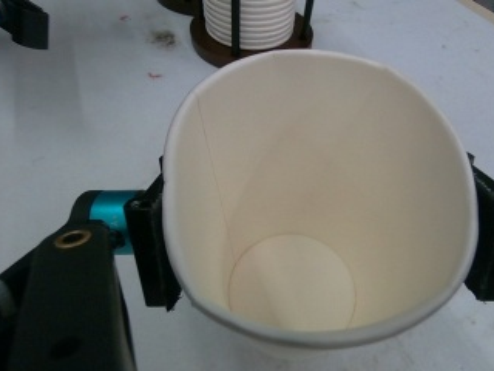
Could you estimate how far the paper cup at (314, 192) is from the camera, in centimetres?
14.0 centimetres
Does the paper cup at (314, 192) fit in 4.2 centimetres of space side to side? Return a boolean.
False
